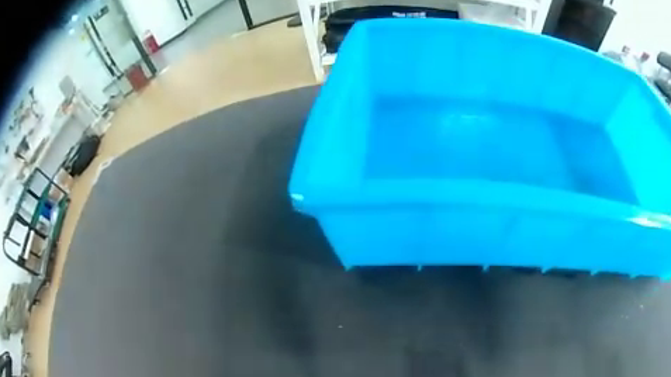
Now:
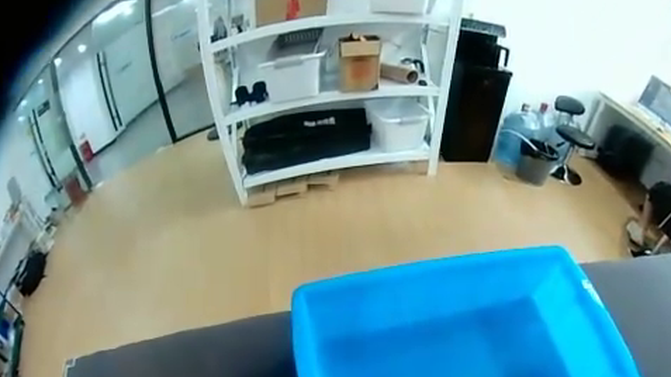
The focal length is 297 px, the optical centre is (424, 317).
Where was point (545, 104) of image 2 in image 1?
[646, 54]
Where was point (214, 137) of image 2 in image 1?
[295, 23]
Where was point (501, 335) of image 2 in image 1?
[568, 140]
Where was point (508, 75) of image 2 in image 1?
[612, 13]
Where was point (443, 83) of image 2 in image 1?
[544, 1]
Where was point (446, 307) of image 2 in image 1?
[513, 92]
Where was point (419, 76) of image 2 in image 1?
out of view
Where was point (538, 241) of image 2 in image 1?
hidden
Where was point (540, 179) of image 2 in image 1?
hidden
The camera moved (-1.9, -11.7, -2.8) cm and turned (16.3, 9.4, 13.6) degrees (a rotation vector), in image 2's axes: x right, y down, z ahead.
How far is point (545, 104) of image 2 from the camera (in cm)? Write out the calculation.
Match in image 1: (646, 54)
Lens distortion: too large to triangulate
Estimated depth ~ 155.0 cm
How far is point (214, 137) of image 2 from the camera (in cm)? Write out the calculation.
Match in image 1: (295, 23)
Lens distortion: too large to triangulate
Estimated depth ~ 179.7 cm
